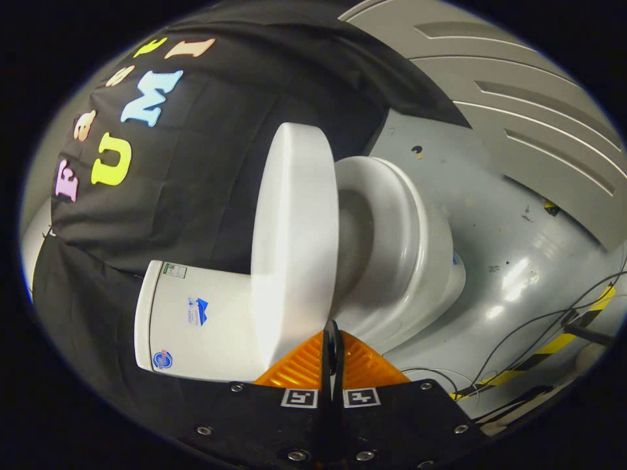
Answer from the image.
Prompt: Can you tell how far the spot at pixel (219, 140) is from the camera?
a) 318.7 centimeters
b) 162.5 centimeters
c) 42.3 centimeters
d) 82.9 centimeters
Response: d

Prompt: Seen from the camera, which is farther off, the spot at pixel (482, 161) or the spot at pixel (317, 362)?
a) the spot at pixel (482, 161)
b) the spot at pixel (317, 362)
Response: a

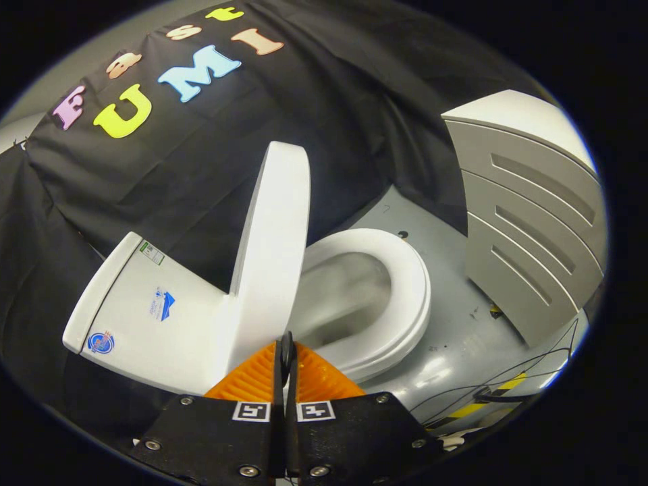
Prompt: Can you tell how far the spot at pixel (470, 321) is from the camera?
a) 30.9 centimeters
b) 53.6 centimeters
Response: b

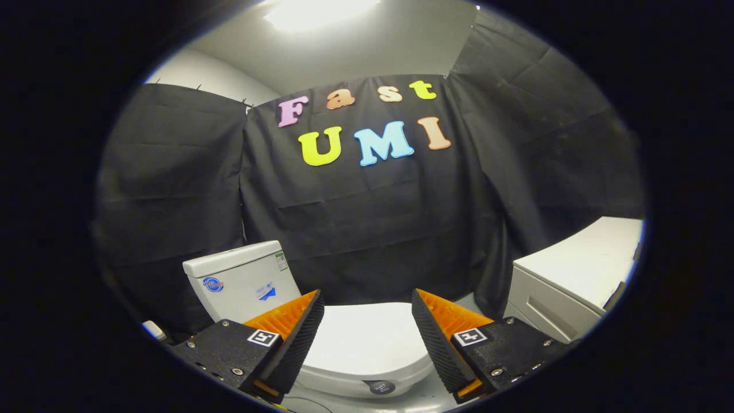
Prompt: Can you tell how far the spot at pixel (418, 135) is from the camera?
a) 241.1 centimeters
b) 121.4 centimeters
Response: b

